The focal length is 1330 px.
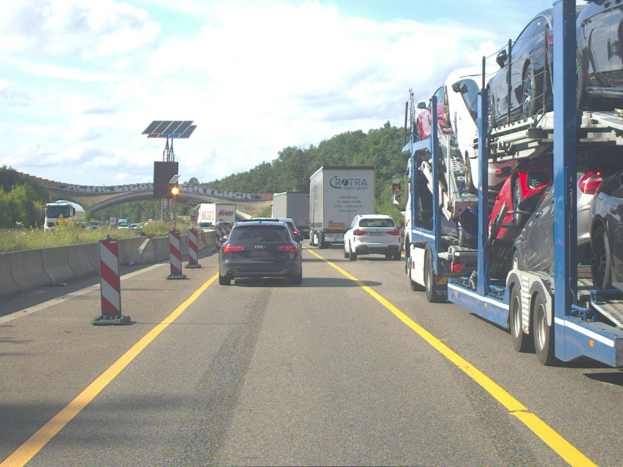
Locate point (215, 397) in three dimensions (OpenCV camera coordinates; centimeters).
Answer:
(-81, 137, 1120)

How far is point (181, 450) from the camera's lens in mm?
8658

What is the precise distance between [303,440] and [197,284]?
68.2ft

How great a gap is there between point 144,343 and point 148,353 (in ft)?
3.50

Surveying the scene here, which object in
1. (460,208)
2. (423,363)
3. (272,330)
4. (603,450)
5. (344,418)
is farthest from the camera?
(460,208)

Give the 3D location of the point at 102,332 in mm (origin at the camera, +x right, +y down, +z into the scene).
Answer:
(-2781, 1304, 17736)

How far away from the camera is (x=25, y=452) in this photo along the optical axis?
28.4ft

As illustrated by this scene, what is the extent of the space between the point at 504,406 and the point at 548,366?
2.99m

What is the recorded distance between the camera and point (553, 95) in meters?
14.7

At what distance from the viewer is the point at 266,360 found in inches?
554

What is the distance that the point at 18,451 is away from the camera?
866cm

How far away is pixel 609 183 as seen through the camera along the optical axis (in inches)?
523

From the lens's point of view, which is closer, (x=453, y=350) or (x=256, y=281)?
(x=453, y=350)

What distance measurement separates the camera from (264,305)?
22759 millimetres

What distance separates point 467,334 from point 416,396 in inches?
238

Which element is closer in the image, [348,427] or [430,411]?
[348,427]

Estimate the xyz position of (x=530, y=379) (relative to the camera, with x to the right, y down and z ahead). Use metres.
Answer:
(2.04, 1.35, 12.42)

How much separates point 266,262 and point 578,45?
1722 centimetres

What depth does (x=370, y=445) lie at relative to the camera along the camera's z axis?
8927 mm

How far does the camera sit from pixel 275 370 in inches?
518

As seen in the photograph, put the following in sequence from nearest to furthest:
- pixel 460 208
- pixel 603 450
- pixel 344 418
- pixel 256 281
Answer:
1. pixel 603 450
2. pixel 344 418
3. pixel 460 208
4. pixel 256 281

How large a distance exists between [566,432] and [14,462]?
3.84 meters

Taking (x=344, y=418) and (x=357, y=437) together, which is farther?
(x=344, y=418)
